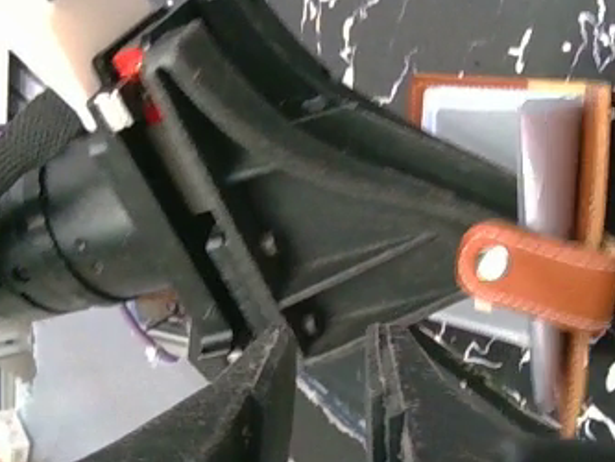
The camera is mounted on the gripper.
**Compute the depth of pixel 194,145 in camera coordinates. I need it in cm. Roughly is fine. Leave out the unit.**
19

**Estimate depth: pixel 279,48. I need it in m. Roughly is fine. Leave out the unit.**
0.22

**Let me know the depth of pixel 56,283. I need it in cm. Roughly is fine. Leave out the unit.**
23

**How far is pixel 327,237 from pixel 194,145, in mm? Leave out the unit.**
45

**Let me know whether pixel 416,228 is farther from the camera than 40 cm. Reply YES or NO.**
NO.

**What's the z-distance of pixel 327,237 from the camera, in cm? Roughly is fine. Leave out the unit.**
20

